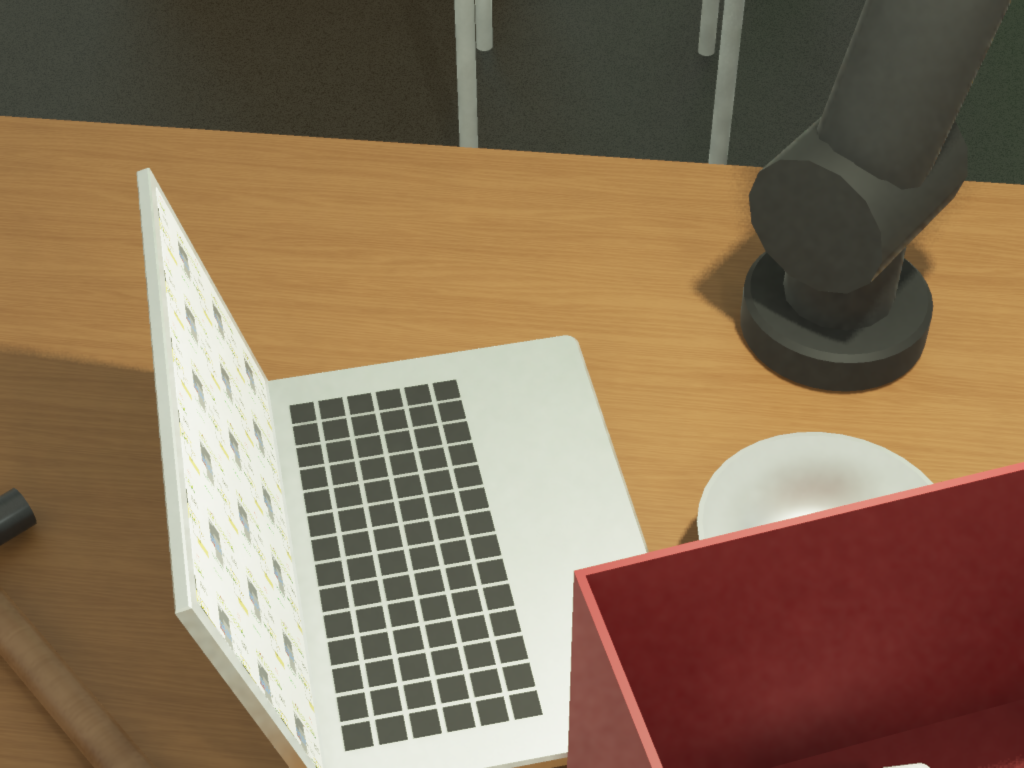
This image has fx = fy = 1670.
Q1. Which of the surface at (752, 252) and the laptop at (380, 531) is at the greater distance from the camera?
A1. The surface at (752, 252)

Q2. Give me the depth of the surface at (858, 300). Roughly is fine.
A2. 109 cm

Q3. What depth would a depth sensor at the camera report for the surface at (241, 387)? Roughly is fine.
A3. 102 cm

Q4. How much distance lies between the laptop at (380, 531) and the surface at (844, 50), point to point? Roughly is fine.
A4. 206 cm

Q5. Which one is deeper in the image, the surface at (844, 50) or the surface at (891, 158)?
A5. The surface at (844, 50)

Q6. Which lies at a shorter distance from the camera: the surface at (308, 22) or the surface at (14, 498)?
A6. The surface at (14, 498)

